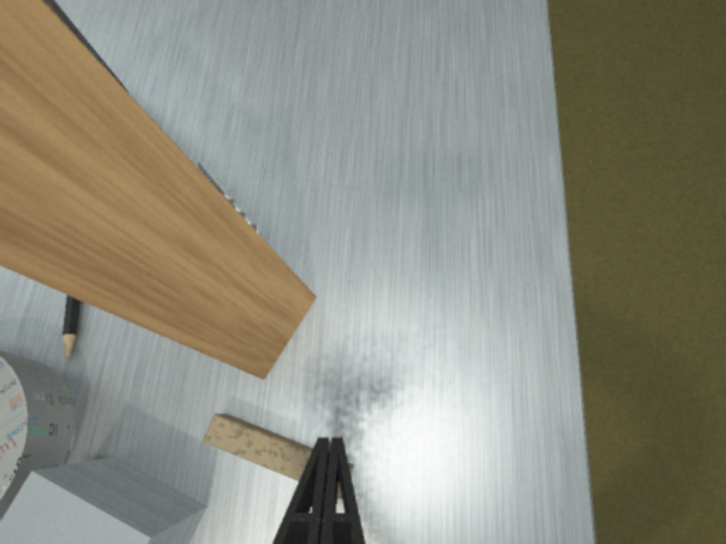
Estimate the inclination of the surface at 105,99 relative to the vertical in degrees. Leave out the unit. 14
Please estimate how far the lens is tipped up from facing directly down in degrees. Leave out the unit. 18
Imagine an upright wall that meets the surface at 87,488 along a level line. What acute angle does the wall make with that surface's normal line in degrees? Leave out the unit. 90
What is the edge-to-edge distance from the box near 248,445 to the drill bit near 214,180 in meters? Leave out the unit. 0.10
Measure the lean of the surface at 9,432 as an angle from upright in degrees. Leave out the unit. 90
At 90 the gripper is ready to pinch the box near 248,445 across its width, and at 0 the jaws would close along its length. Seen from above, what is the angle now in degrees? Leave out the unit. 20
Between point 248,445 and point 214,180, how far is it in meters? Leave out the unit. 0.16
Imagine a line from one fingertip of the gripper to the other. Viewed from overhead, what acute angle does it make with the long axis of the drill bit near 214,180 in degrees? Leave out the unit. 49
